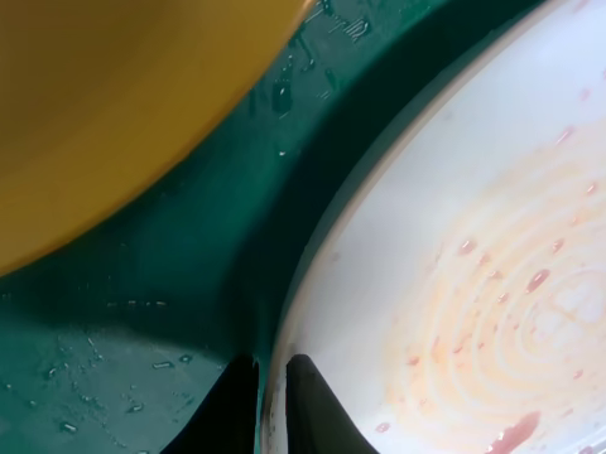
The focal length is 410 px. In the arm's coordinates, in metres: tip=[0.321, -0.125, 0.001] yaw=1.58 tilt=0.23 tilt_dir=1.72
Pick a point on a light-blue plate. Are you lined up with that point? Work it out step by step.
Light-blue plate: at (524, 254)
Spot straight below the gripper: (264, 361)
Gap right in the image ≈ 0.068 m
Gap up in the image ≈ 0.021 m
Image right, in the arm's axes = (cos(yaw), sin(yaw)) = (cos(1.58), sin(1.58)) = (-0.009, 1.000)
Image up, in the arm's axes = (-sin(yaw), cos(yaw)) = (-1.000, -0.009)
Move = gap right × image right + gap up × image up = 0.068 × (-0.009, 1.000) + 0.021 × (-1.000, -0.009) = (-0.022, 0.068) m
Target = tip + move = (0.321, -0.125) + (-0.022, 0.068) = (0.299, -0.057) m
Distance to move = √((-0.022)² + 0.068²) = 0.071 m
Lined up (within 0.02 m)? 0.071 ≥ 0.02, so no
